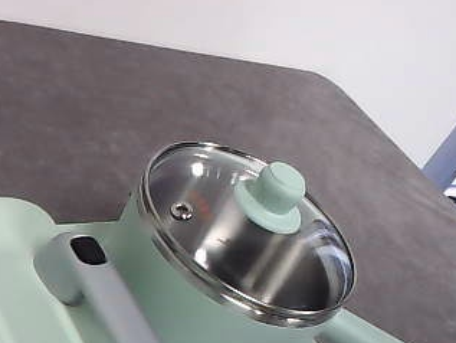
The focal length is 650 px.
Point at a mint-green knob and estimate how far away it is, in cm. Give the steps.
Location: (269, 196)
Opposite edges: (260, 173), (295, 231)
Size in the image = sqrt((295 - 260)^2 + (231 - 173)^2) = 68 px
Physical size ≈ 4.2 cm
Distance from the camera = focal length * physical size / size in the image = 650 * 4.2 / 68 = 40.1 cm
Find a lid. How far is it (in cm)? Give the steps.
Location: (235, 221)
Opposite edges: (163, 150), (334, 310)
Size in the image = sqrt((334 - 163)^2 + (310 - 150)^2) = 234 px
Physical size ≈ 15.2 cm
Distance from the camera = focal length * physical size / size in the image = 650 * 15.2 / 234 = 42.2 cm
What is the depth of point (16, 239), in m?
0.388
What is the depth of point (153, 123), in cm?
74.9
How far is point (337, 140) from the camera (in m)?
0.984
